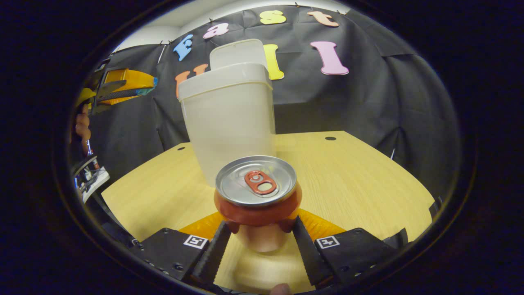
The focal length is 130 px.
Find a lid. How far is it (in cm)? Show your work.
Location: (251, 171)
Edges: (215, 181), (296, 181)
Apparent size = 296 − 215 = 81 px
Actual size ≈ 5.7 cm
Distance = focal length × actual size / apparent size = 130 × 5.7 / 81 = 9.1 cm
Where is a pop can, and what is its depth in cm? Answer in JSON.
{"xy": [257, 191], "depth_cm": 7.9}
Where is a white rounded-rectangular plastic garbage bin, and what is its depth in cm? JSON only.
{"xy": [226, 95], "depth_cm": 21.1}
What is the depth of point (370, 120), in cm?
55.6
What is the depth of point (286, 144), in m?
0.571
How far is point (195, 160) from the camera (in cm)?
50.8
